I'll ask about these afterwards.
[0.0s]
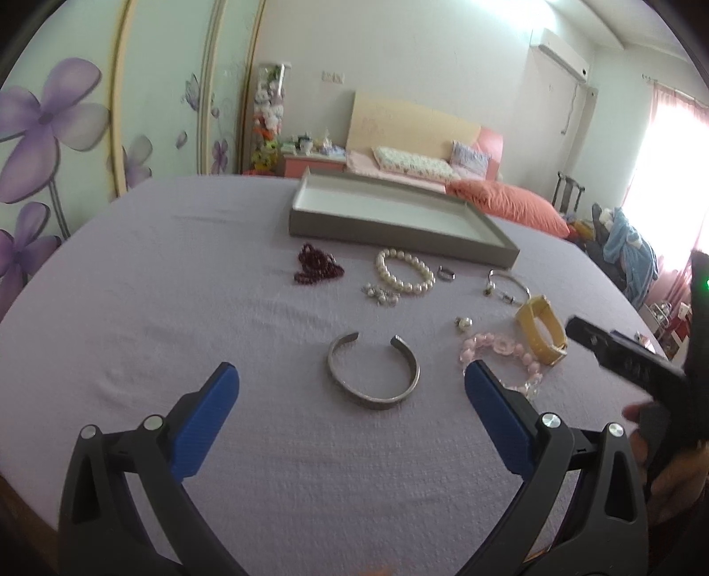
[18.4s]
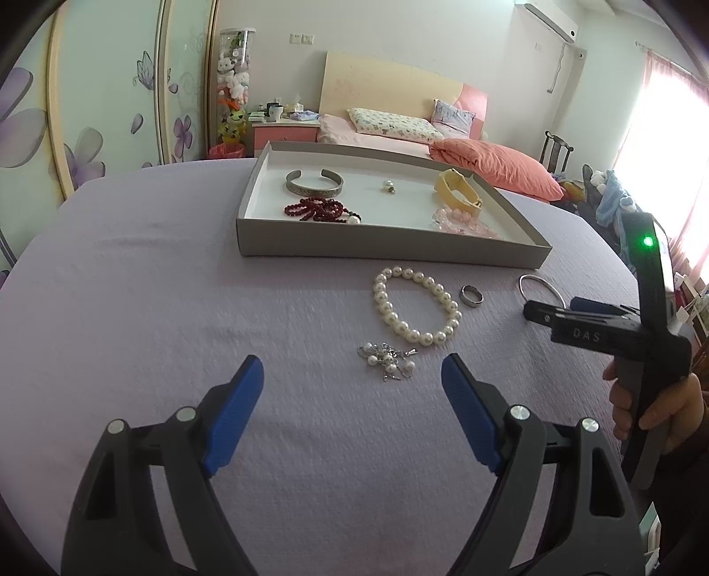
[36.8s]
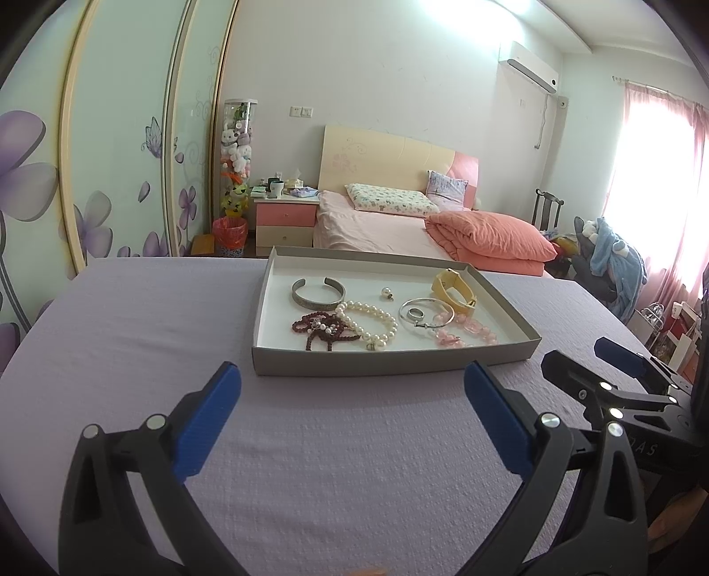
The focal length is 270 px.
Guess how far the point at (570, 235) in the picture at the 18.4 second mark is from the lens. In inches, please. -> ~16.2 inches
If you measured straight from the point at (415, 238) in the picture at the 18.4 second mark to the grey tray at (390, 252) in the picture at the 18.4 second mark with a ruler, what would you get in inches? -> ~1.0 inches
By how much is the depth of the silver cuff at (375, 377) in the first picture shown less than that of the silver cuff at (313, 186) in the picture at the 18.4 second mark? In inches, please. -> 4.5 inches
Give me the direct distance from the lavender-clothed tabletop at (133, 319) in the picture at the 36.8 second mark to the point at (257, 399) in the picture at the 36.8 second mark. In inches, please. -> ~7.5 inches
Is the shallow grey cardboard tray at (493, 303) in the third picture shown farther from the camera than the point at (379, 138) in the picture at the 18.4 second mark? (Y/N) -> N
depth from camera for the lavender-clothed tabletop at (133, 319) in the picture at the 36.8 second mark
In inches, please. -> ~9.5 inches
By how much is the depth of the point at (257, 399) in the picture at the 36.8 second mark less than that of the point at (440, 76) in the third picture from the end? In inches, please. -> 60.4 inches
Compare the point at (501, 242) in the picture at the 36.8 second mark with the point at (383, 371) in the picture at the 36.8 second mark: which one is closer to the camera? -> the point at (383, 371) in the picture at the 36.8 second mark
